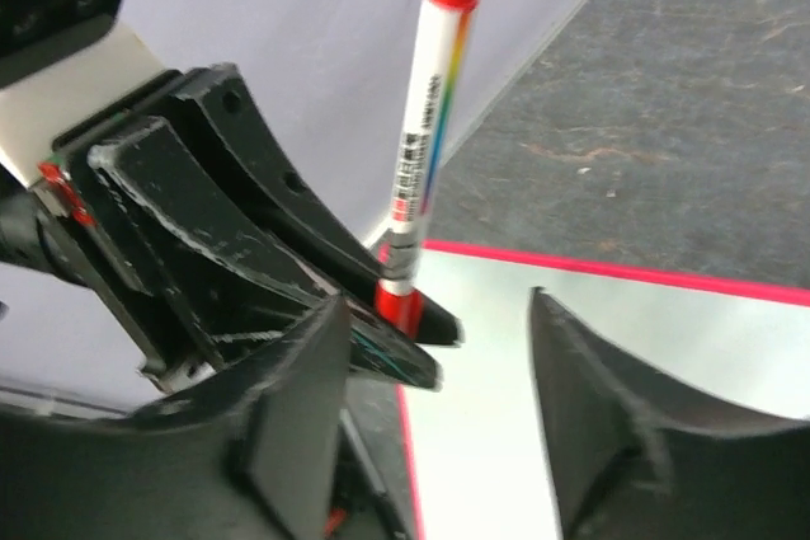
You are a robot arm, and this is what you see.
1. What forward distance along the approach axis separates the fingertips from the marker (centimeters)? Format: JSON
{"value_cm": 2.1}
2. Follow the gripper's pointing line: does it get within 3.3 cm of the marker? Format: JSON
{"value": false}
